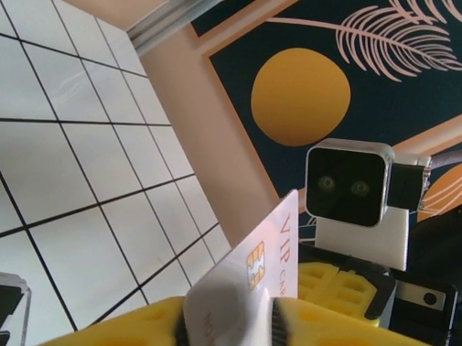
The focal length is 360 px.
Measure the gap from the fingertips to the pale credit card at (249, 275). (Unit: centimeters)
1.4 centimeters
